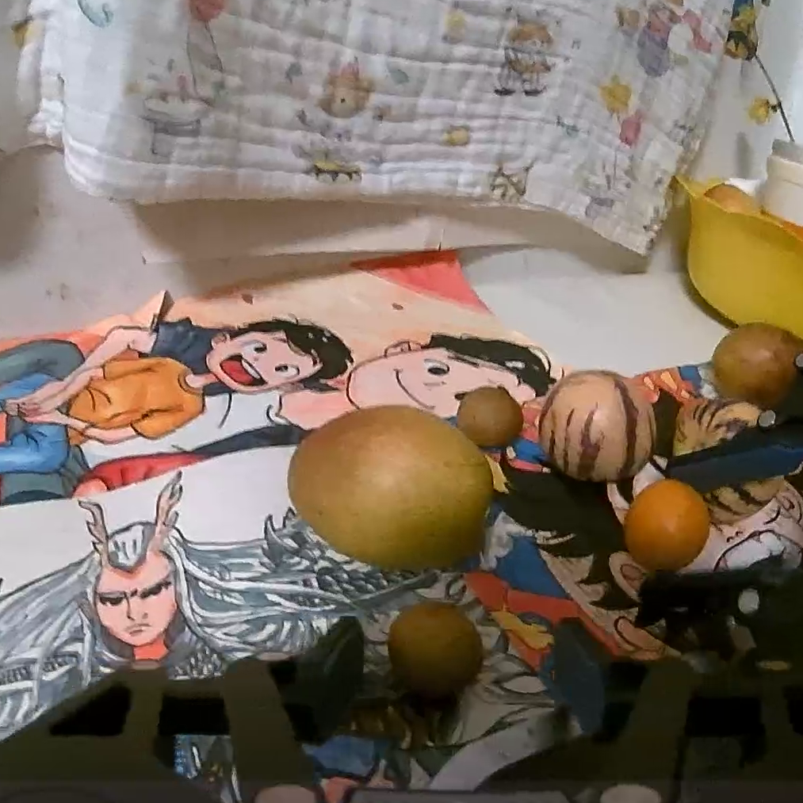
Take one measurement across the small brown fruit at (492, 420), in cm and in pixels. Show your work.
Physical size: about 2.8 cm
Endpoints: (468, 392), (510, 441)
Size in the image = sqrt((510 - 468)^2 + (441 - 392)^2) = 65 px
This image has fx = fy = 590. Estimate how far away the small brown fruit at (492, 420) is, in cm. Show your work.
Distance = focal length * physical size / size in the image = 590 * 2.8 / 65 = 25.4 cm
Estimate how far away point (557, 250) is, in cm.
43.4
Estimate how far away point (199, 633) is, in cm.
16.7
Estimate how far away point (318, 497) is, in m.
0.179
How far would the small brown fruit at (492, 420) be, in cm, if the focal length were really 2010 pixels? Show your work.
Distance = focal length * physical size / size in the image = 2010 * 2.8 / 65 = 86.6 cm
